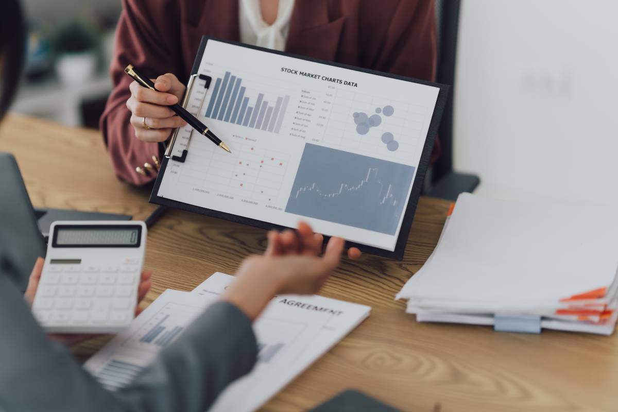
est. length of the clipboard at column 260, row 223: 11.8 inches
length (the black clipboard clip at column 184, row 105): 4.3 inches
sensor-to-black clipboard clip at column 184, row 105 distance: 47.3 inches
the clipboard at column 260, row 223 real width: 7.8 inches
